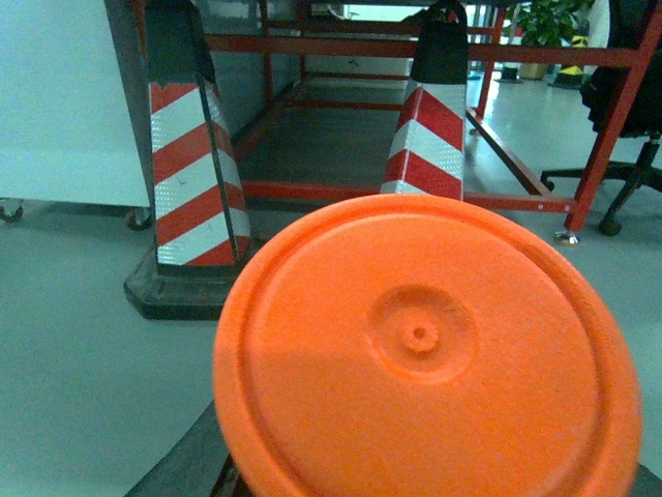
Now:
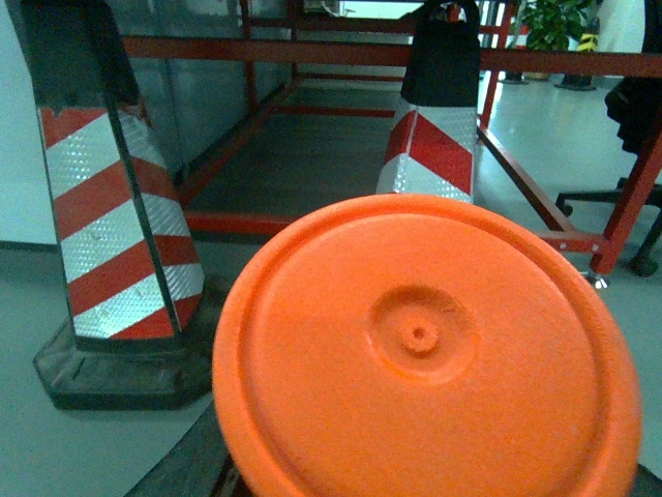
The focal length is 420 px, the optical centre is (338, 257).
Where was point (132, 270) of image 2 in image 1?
[207, 209]
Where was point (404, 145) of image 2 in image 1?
[413, 113]
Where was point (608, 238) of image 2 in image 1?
[577, 200]
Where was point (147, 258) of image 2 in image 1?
[218, 199]
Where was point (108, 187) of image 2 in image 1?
[194, 143]
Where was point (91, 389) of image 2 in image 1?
[173, 301]
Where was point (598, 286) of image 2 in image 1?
[572, 243]
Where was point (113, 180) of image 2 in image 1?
[199, 137]
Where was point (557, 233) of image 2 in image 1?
[535, 196]
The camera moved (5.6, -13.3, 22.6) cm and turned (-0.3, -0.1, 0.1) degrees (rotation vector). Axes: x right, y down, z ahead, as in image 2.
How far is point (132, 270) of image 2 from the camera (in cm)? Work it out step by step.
Same point in image 1: (207, 209)
Lens distortion: small
With the camera's turn undone = (207, 209) rotated by (0.3, 0.1, -0.1) degrees = (208, 207)
Shift in x = 208 − 132 = 76 px
Pixels from centre = 208 − 338 = -130 px
Depth = (focal length × move right − pixels from centre × move ahead) ÷ shift = (420 × 5.6 − (-130) × 22.6) ÷ 76 = (2352 − (-2938)) ÷ 76 = 5290 ÷ 76 = 69.6 cm
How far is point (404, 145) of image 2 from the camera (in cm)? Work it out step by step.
Same point in image 1: (413, 113)
Lens distortion: small
With the camera's turn undone = (413, 113) rotated by (0.3, 0.1, -0.1) degrees = (414, 110)
Shift in y = 110 − 145 = -35 px
Pixels from centre = 110 − 257 = -147 px
Depth = (focal length × move down − pixels from centre × move ahead) ÷ shift = (420 × (-13.3) − (-147) × 22.6) ÷ (-35) = (-5586 − (-3322.2)) ÷ (-35) = -2263.8 ÷ (-35) = 64.7 cm
